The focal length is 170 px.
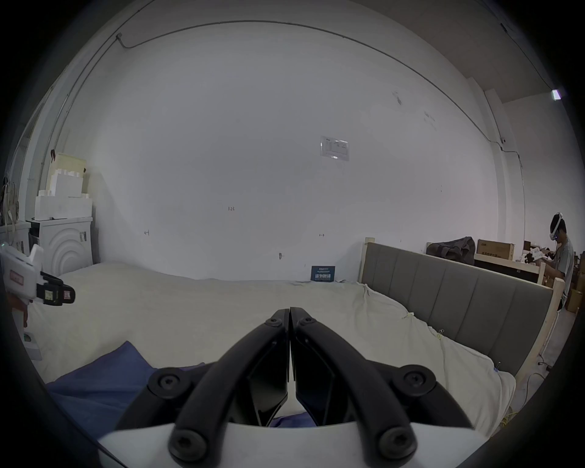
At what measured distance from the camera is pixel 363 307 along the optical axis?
0.743 meters

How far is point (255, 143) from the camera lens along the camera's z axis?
1.043 m

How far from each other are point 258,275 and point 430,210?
67.46 inches

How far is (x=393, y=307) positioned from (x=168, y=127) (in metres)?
1.814

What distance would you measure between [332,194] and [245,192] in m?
0.593

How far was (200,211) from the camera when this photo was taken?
40.13 inches

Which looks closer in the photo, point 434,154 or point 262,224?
point 262,224

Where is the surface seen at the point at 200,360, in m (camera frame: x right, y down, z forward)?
(-0.259, 0.354, 0.358)

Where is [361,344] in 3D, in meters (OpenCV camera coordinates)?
(0.235, 0.377, 0.488)

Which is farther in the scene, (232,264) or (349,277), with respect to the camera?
(349,277)

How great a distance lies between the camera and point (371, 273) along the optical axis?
1027mm

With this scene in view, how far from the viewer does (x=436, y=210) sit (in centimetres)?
139.3

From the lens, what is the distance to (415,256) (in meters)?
0.690

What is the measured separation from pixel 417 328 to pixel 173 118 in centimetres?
189.4

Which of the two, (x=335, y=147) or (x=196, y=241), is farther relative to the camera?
(x=335, y=147)

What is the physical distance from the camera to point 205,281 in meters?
0.970

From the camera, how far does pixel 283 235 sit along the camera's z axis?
113.1 cm

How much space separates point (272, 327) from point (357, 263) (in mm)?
1282

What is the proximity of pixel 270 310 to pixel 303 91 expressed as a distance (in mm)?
1505

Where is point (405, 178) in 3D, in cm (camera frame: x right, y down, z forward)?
(100.8, -49.9, 128.0)

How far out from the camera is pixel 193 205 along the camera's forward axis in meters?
1.006
